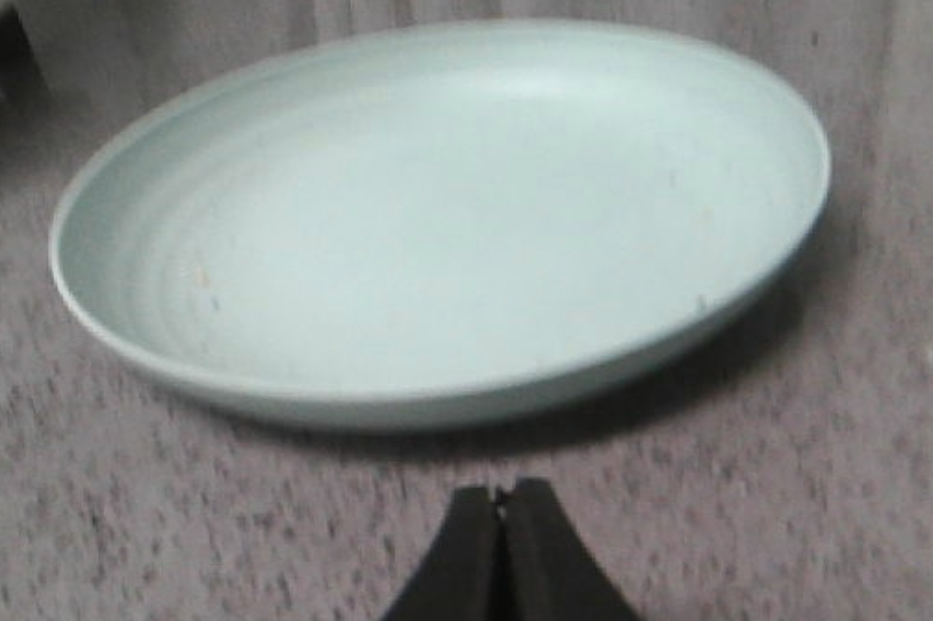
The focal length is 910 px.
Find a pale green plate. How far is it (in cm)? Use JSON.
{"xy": [459, 223], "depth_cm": 26.3}
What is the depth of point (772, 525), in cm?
17.1
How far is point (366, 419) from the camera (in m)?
0.18
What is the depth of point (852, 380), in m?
0.20
